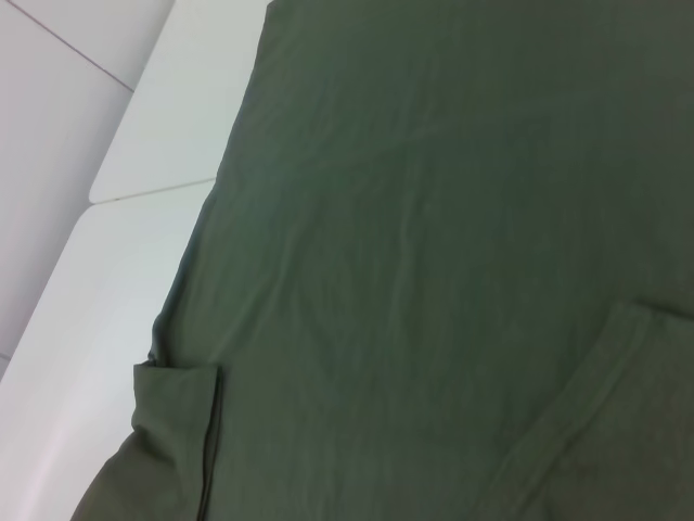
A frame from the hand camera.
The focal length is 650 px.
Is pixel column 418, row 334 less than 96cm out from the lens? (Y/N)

Y.

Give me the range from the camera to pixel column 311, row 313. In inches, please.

18.3in.

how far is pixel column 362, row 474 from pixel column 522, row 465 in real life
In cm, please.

9.8cm.

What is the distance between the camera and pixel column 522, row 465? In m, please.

0.317m.

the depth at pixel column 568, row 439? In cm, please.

30.8cm.

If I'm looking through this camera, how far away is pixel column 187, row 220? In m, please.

0.651m.

